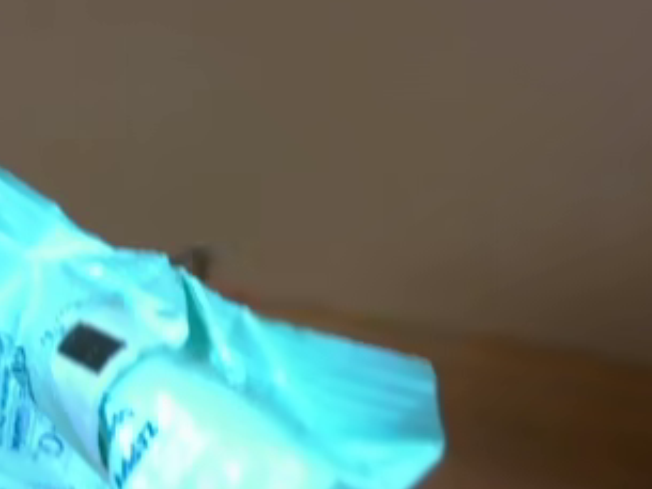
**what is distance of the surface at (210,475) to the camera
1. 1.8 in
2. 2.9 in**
2. 2.9 in

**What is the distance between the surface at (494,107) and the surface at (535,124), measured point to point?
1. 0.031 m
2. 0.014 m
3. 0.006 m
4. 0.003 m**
1. 0.031 m

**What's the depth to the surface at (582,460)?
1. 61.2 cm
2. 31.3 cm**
1. 61.2 cm

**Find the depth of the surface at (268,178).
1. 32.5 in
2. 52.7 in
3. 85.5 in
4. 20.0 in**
4. 20.0 in

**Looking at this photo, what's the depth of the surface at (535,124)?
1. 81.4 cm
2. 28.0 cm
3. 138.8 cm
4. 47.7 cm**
4. 47.7 cm

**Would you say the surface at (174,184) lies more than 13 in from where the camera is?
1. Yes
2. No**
1. Yes

